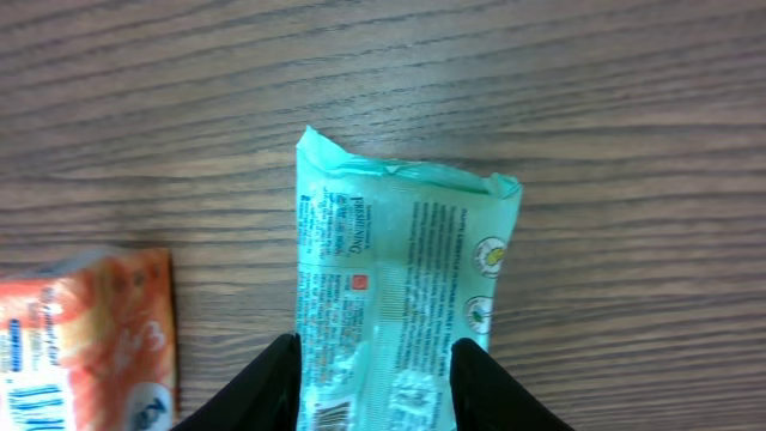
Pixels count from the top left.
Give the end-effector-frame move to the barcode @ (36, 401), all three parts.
Left 3.8 in; down 0.8 in; forward 0.1 in
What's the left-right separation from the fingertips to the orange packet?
Left 3.4 in
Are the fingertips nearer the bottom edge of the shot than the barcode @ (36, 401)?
No
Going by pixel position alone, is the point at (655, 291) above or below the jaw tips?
Above
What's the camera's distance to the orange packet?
4.4 in
